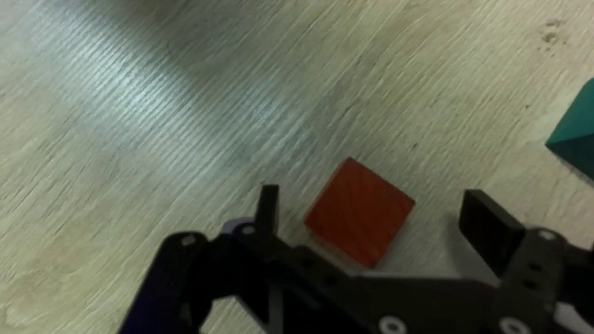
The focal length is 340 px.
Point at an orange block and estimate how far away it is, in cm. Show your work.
Location: (359, 214)
Endpoints: (321, 191), (394, 238)
Apparent span = sqrt((394 - 321)**2 + (238 - 191)**2) = 87 px
True span ~ 4.4 cm
Distance = focal length * true span / apparent span = 340 * 4.4 / 87 = 17.2 cm
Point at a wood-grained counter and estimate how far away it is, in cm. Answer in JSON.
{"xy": [135, 100], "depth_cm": 20.4}
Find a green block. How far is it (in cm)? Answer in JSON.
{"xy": [577, 127], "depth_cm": 18.7}
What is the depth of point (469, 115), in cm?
20.6
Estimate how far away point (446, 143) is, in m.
0.20
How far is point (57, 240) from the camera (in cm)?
19.4
